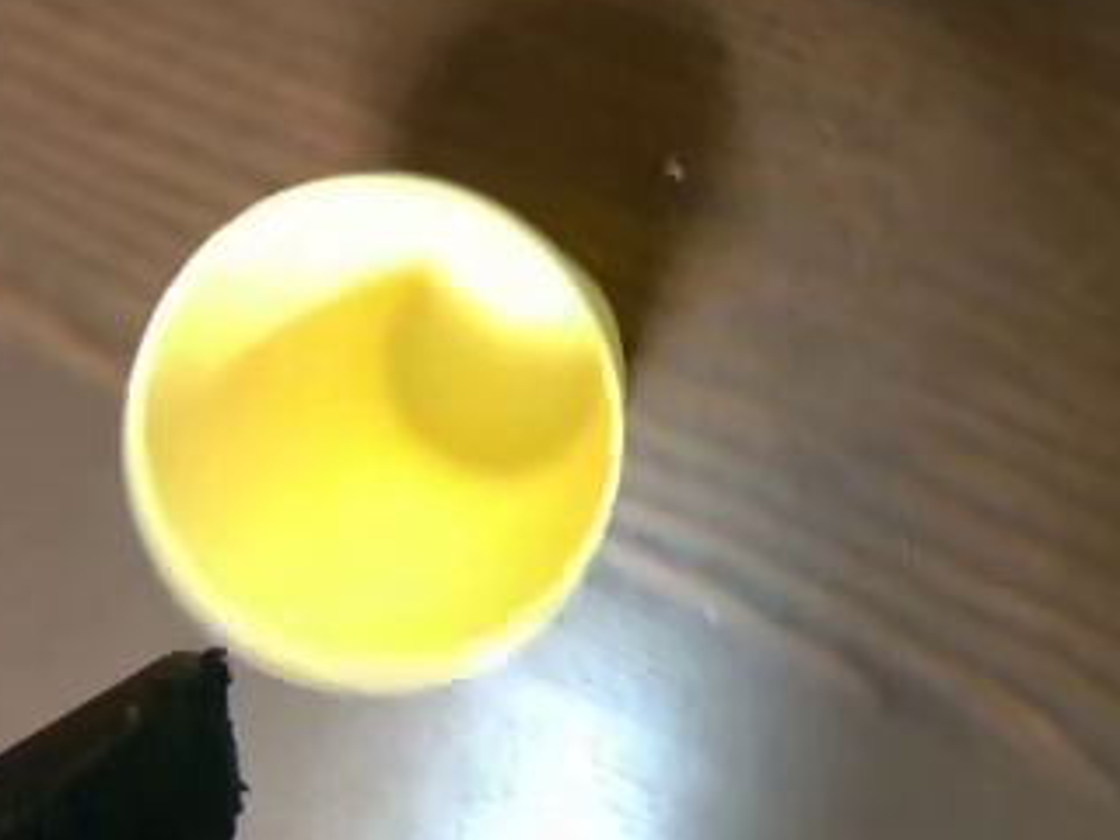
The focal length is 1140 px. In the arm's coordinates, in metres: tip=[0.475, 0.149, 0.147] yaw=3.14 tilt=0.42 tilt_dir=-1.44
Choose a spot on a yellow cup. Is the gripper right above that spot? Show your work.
Yellow cup: pixel (372, 432)
Going straight down, the gripper lands at: (718, 425)
Error right in the picture ≈ -0.076 m
Error up in the picture ≈ -0.001 m
Picture right, in the arm's axes = (cos(yaw), sin(yaw)) = (cos(3.14), sin(3.14)) = (-1.000, 0.002)
Picture up, in the arm's axes = (-sin(yaw), cos(yaw)) = (-0.002, -1.000)
Move = error right * picture right + error up * picture up = -0.076 * (-1.000, 0.002) + (-0.001) * (-0.002, -1.000) = (0.076, 0.001) m
New position = tip + move = (0.475, 0.149) + (0.076, 0.001) = (0.551, 0.150) m
Length of the move = sqrt(0.076^2 + 0.001^2) = 0.076 m
Lined up (within 0.02 m)? 0.076 >= 0.02, so no
